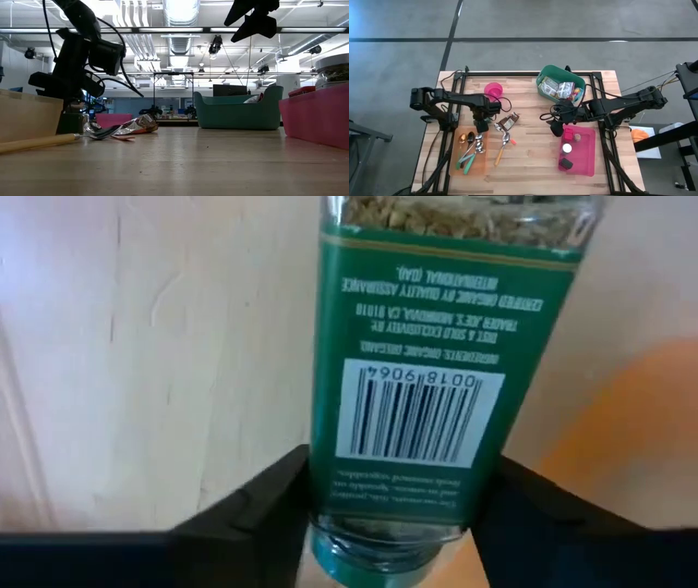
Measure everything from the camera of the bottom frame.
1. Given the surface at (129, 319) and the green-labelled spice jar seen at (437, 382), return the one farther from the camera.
The surface at (129, 319) is the more distant one.
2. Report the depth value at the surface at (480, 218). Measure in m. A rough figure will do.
It's about 0.05 m away.
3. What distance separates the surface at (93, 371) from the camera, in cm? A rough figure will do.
Looks like 12 cm.
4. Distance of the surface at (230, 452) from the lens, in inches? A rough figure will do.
5 in from the camera.
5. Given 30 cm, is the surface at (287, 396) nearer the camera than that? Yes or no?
Yes.
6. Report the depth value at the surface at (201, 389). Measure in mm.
Depth: 118 mm.
